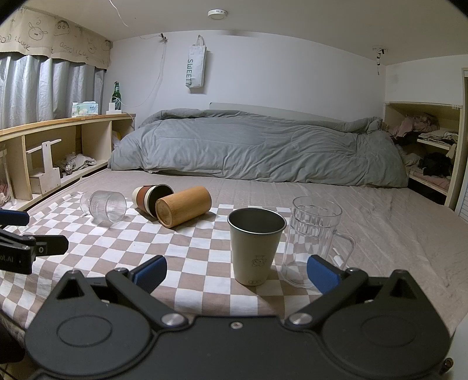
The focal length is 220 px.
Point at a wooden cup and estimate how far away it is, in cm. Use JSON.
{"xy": [176, 209], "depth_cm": 44.1}
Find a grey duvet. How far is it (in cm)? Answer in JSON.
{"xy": [226, 144], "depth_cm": 113.6}
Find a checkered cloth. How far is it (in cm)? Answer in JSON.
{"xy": [199, 284], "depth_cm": 30.9}
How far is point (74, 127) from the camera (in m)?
1.00
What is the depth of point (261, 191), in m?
0.96
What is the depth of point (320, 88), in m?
1.33
